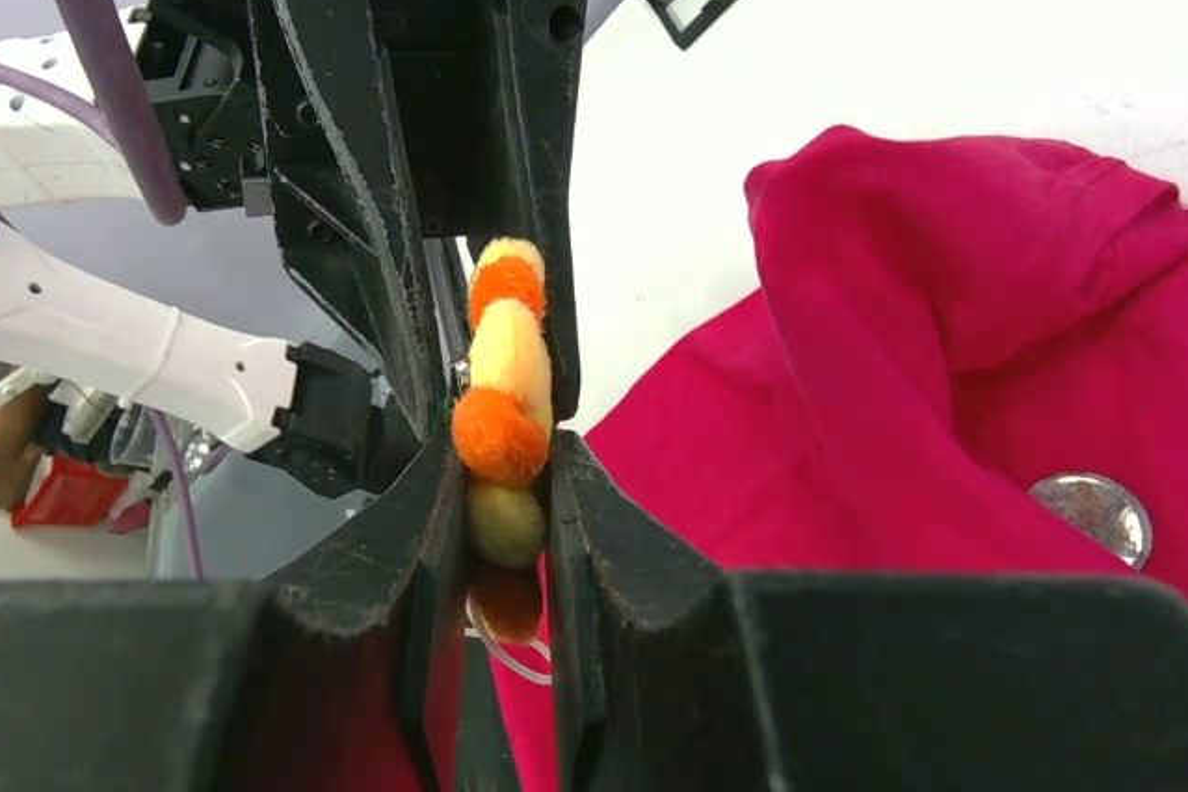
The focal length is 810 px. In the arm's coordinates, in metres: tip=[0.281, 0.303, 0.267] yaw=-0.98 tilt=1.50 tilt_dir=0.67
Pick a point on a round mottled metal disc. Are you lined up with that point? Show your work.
Round mottled metal disc: at (1084, 499)
Where the gripper would land if lowered straight down: (1009, 660)
Error right in the image ~ 0.044 m
Error up in the image ~ 0.050 m
Image right, in the arm's axes = (cos(yaw), sin(yaw)) = (cos(-0.98), sin(-0.98)) = (0.557, -0.830)
Image up, in the arm's axes = (-sin(yaw), cos(yaw)) = (0.830, 0.557)
Move = error right * image right + error up * image up = 0.044 * (0.557, -0.830) + 0.050 * (0.830, 0.557) = (0.066, -0.009) m
New position = tip + move = (0.281, 0.303) + (0.066, -0.009) = (0.347, 0.294) m
Length of the move = sqrt(0.066**2 + (-0.009)**2) = 0.067 m
Lined up (within 0.02 m)? 0.067 >= 0.02, so no
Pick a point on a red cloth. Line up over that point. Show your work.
Red cloth: at (1014, 326)
Where the gripper would land if lowered straight down: (1009, 660)
Error right in the image ~ 0.050 m
Error up in the image ~ 0.107 m
Image right, in the arm's axes = (cos(yaw), sin(yaw)) = (cos(-0.98), sin(-0.98)) = (0.557, -0.830)
Image up, in the arm's axes = (-sin(yaw), cos(yaw)) = (0.830, 0.557)
Move = error right * image right + error up * image up = 0.050 * (0.557, -0.830) + 0.107 * (0.830, 0.557) = (0.117, 0.018) m
New position = tip + move = (0.281, 0.303) + (0.117, 0.018) = (0.398, 0.321) m
Length of the move = sqrt(0.117**2 + 0.018**2) = 0.118 m
Lined up already (within 0.02 m)? 0.118 >= 0.02, so no
